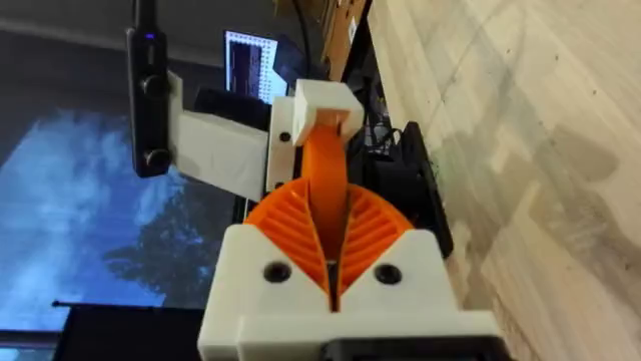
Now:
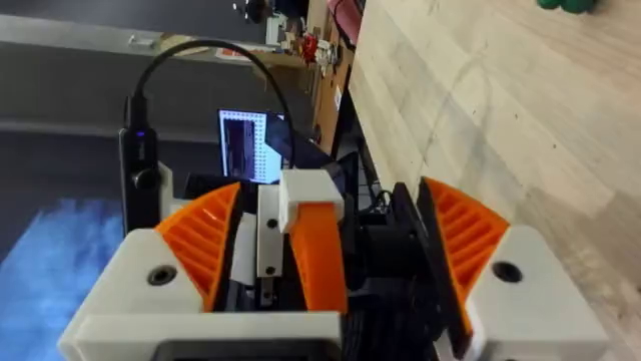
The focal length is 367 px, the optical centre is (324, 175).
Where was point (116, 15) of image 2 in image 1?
out of view
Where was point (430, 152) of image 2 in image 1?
[450, 92]
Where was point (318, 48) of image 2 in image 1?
out of view
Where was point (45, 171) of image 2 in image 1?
[42, 78]
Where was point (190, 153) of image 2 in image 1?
[193, 75]
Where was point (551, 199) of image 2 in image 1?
[578, 148]
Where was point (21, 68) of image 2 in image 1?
out of view
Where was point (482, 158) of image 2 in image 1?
[508, 102]
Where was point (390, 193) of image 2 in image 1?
[400, 131]
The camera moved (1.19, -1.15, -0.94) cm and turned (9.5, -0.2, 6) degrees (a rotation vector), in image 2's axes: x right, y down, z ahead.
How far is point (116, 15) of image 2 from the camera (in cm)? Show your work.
In image 1: out of view, so can't triangulate
Depth by eye: about 371.2 cm
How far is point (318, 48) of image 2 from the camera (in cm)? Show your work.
In image 1: out of view, so can't triangulate
Depth by eye: about 161.5 cm
